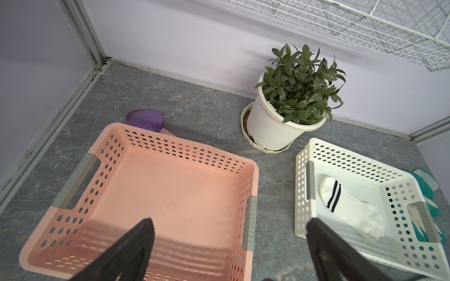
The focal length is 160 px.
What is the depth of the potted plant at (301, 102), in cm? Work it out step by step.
True size ≈ 16.8 cm
Edges: (257, 83), (331, 116)
Apparent size = √((331 - 257)² + (116 - 83)²) = 81 px
Depth = focal length · true size / apparent size = 160 · 16.8 / 81 = 33.2 cm
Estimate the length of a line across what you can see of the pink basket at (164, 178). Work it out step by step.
True size ≈ 30.2 cm
Edges: (56, 198), (255, 212)
Apparent size = √((255 - 56)² + (212 - 198)²) = 199 px
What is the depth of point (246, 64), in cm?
47.5
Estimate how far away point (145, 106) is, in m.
0.423
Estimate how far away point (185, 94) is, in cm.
47.3
